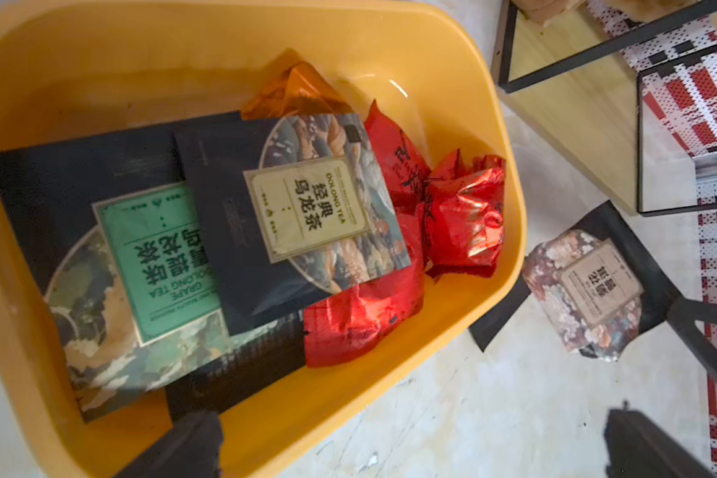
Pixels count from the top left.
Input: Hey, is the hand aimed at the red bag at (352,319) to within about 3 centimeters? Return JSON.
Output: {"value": false}
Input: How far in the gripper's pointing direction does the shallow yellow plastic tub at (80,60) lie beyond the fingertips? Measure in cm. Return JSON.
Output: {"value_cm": 10.0}
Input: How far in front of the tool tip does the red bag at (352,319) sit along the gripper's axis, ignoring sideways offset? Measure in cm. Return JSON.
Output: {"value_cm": 8.9}
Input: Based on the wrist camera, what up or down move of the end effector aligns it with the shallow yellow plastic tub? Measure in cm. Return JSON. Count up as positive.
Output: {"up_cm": 6.0}
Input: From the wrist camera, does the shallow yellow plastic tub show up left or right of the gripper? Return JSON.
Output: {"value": "left"}
